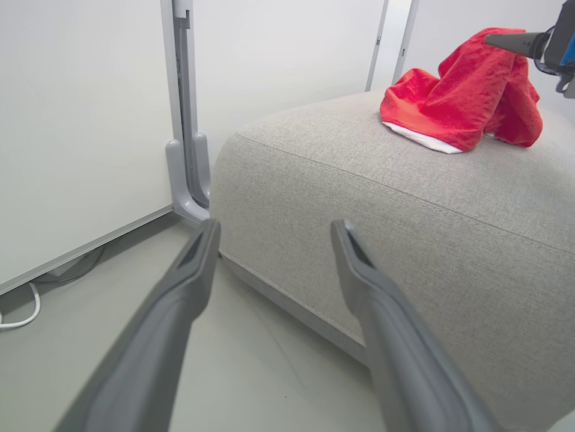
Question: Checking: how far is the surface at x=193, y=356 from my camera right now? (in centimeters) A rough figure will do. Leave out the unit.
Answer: 50

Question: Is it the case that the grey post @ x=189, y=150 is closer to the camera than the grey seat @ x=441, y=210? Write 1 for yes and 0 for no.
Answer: 0

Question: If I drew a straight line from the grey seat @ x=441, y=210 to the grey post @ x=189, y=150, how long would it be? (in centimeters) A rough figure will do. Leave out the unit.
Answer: 62

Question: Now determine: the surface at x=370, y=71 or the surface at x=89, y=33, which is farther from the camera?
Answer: surface at x=370, y=71

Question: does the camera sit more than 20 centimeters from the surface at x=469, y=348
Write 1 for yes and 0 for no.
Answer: 1

